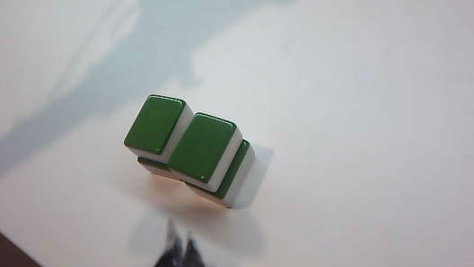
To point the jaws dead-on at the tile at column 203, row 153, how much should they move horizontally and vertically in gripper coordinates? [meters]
0.004 left; 0.095 down

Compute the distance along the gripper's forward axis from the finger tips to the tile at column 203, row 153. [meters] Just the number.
0.135

